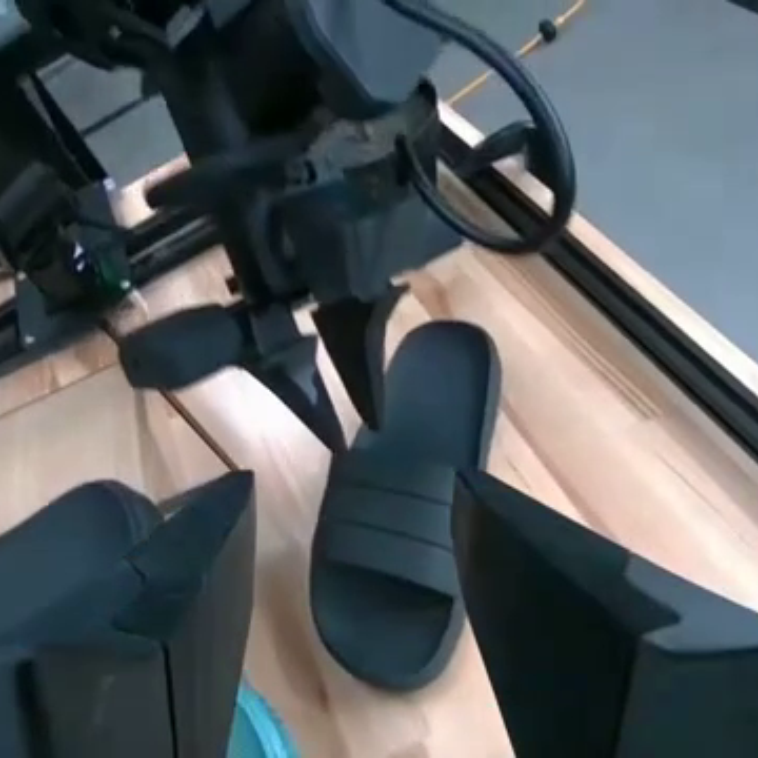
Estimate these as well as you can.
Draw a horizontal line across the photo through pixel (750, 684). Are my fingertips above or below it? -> above
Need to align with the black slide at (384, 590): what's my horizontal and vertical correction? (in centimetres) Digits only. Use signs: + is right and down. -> [3.9, 19.3]
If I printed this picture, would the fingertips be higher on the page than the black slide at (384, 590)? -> yes
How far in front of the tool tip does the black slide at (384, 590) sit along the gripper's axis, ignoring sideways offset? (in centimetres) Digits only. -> 22.8
